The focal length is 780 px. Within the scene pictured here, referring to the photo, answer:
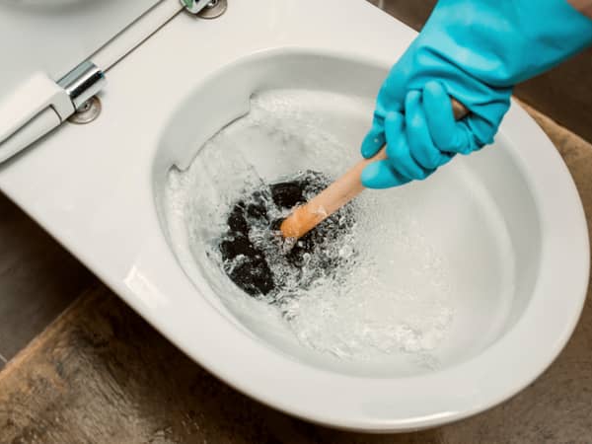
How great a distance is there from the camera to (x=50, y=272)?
3.42 ft

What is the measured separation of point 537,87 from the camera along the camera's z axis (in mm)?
1219

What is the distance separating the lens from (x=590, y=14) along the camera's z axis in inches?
20.7

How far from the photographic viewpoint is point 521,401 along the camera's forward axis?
1.06 meters

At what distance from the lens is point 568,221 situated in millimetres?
708

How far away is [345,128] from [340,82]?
5 centimetres

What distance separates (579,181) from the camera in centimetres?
121

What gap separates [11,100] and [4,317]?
428 mm

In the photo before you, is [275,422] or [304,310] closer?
[304,310]

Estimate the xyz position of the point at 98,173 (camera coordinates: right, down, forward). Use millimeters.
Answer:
(-177, -44, 712)

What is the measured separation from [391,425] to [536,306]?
170 mm

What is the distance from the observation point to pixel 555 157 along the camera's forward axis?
741 mm

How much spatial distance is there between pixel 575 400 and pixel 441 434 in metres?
0.19

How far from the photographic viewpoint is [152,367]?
109 centimetres

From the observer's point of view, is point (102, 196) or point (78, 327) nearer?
point (102, 196)

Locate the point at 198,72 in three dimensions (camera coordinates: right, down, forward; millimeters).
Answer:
(-95, -147, 774)

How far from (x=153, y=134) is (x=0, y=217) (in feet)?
0.91

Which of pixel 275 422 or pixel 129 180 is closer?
pixel 129 180

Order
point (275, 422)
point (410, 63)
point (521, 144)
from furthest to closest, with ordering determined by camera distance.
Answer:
point (275, 422) → point (521, 144) → point (410, 63)

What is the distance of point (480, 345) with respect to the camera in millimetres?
721

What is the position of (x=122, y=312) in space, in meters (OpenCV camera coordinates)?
(-0.25, 0.13, 1.12)

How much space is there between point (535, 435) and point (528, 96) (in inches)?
21.1

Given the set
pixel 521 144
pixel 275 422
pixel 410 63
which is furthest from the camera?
pixel 275 422
